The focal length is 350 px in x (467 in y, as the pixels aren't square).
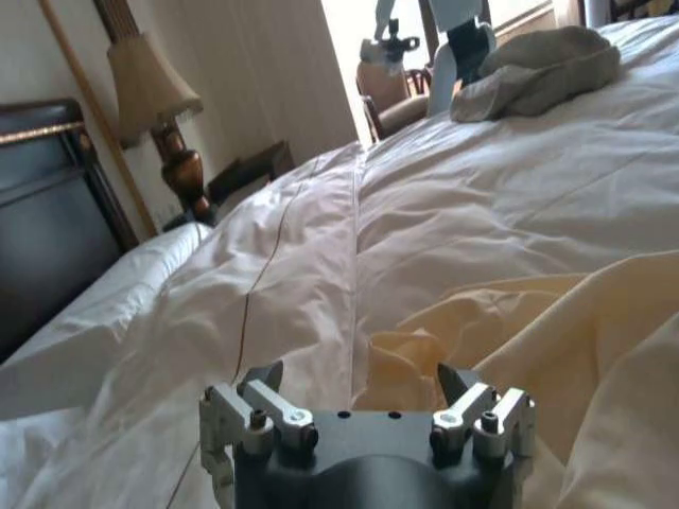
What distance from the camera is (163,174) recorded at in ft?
5.939

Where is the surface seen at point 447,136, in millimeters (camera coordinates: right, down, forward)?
(330, -292, 1110)

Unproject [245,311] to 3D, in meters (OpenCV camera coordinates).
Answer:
(-0.158, 0.065, 0.547)

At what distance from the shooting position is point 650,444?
235 mm

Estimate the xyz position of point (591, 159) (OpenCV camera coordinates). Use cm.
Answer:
(41.6, -12.3, 57.8)

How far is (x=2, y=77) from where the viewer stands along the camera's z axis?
1.271 metres

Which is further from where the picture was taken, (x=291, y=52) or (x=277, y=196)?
(x=291, y=52)

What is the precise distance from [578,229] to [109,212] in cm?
171.1

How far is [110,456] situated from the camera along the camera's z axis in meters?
0.449

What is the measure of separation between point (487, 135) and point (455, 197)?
0.312 metres

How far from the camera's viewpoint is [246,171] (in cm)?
249.1

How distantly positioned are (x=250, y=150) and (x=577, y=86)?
2.799m

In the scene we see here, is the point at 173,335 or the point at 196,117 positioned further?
the point at 196,117

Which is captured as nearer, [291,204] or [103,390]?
[103,390]

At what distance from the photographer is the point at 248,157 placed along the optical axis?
10.585 feet

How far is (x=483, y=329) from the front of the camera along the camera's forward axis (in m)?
0.351

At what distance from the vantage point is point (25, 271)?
3.706 ft

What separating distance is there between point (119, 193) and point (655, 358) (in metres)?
1.935

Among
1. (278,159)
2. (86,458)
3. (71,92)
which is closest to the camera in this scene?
(86,458)

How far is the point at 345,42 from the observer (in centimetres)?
360.2

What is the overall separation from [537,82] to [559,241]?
2.012ft

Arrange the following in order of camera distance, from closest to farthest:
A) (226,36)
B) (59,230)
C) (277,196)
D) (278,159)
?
(277,196) < (59,230) < (278,159) < (226,36)

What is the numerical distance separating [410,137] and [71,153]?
1384mm
